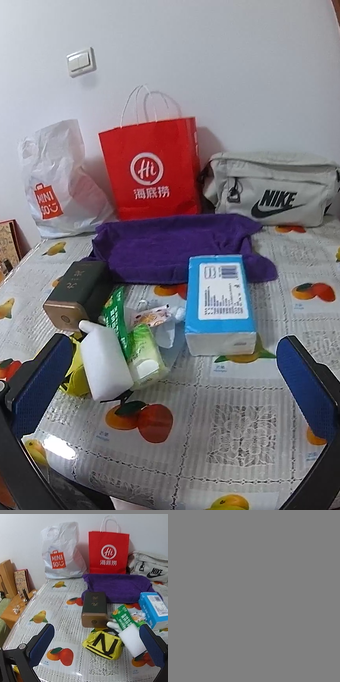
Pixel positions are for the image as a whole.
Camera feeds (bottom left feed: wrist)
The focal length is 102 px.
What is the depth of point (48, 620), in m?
0.336
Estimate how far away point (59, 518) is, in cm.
49.4
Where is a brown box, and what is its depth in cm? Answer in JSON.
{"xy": [94, 609], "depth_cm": 30.9}
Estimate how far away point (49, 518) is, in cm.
48.9
